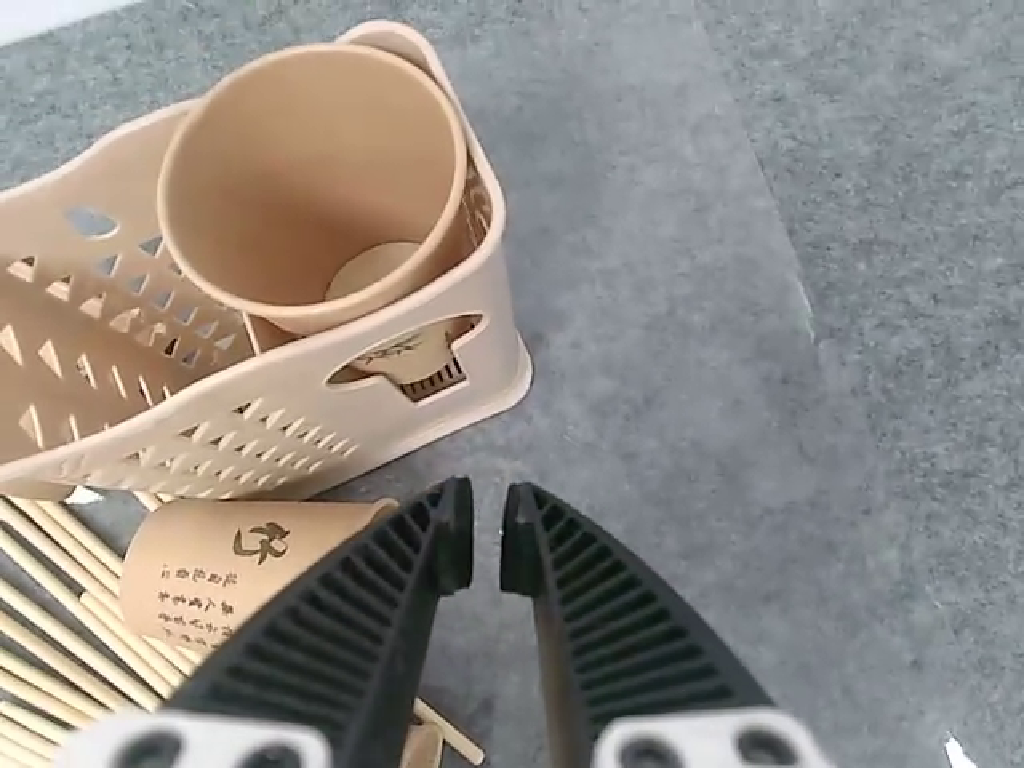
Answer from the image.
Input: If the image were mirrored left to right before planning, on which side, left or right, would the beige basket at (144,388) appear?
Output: right
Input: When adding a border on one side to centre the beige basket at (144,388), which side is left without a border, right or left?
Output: right
